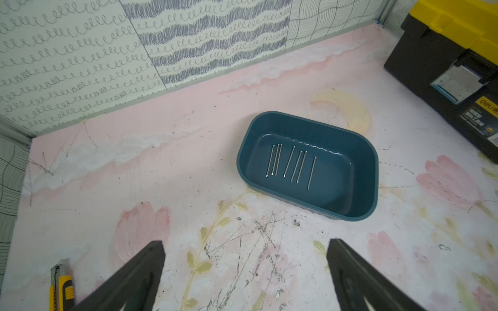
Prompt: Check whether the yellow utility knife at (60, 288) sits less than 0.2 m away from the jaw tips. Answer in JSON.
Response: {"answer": false}

